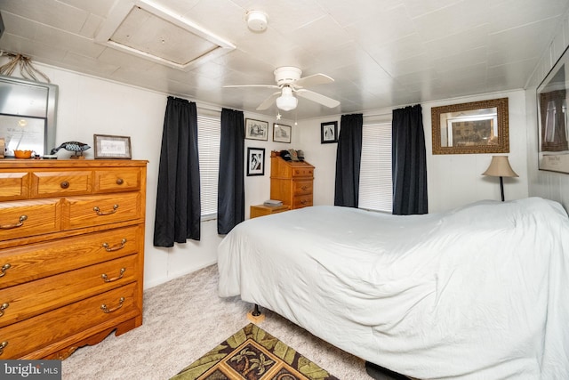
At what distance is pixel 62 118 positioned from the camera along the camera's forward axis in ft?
7.41

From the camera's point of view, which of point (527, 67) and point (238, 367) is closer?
point (238, 367)

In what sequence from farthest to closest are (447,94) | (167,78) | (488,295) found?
(447,94) > (167,78) > (488,295)

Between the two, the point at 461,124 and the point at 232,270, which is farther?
the point at 461,124

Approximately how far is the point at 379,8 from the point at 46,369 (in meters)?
3.09

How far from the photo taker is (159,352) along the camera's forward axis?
5.92 feet

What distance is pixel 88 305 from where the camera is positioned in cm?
181

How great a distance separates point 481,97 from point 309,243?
287 centimetres

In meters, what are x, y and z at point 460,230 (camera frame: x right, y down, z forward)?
(1.05, 0.24, 1.41)

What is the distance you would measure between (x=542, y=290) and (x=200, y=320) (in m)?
2.40

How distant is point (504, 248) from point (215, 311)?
2.33 metres

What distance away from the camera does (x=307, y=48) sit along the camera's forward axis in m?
1.79

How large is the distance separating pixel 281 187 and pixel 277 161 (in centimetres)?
46

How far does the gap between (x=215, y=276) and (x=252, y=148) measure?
206 centimetres

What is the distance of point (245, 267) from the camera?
6.97 ft

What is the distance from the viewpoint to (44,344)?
1.62m

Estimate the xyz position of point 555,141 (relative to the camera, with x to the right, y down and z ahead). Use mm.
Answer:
(1925, -348, 1688)

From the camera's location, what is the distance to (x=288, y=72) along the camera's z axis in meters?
2.07

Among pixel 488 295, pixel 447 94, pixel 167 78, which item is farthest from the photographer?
pixel 447 94

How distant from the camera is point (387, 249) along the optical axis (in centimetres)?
162

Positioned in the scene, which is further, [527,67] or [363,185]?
[363,185]

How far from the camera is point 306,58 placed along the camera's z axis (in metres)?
1.94

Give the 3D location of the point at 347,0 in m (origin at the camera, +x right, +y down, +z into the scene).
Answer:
(0.34, -1.03, 1.29)
